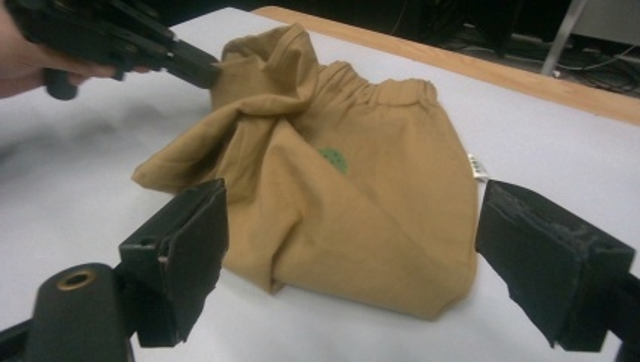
Operator: What's the depth to the spot at (361, 207)? Measure in centimetres. Answer in a sentence.
Robot: In this image, the depth of the spot at (361, 207) is roughly 19.6 centimetres.
Operator: Can you tell me which is farther away, the spot at (322, 38) or the spot at (500, 309)? Answer in a sentence.
Robot: Between the spot at (322, 38) and the spot at (500, 309), the greater distance from the camera belongs to the spot at (322, 38).
Operator: How far do you reckon the spot at (500, 309) is from the spot at (322, 38)? Measure in centimetres. Answer in a sentence.
Robot: The segment joining the spot at (500, 309) and the spot at (322, 38) has a length of 42.9 centimetres.
Operator: closer to camera: the spot at (441, 296) or the spot at (68, 207)? Answer in a sentence.
Robot: Of the spot at (68, 207) and the spot at (441, 296), the one nearer the lens is the spot at (441, 296).
Operator: depth from camera for the spot at (292, 254)
Measure in centimetres. Answer in a sentence.
Robot: The image puts the spot at (292, 254) at a depth of 18.8 centimetres.
Operator: How far from the camera would you say the spot at (347, 300) is? Measure in centimetres. Answer in a sentence.
Robot: The depth of the spot at (347, 300) is 19.3 centimetres.
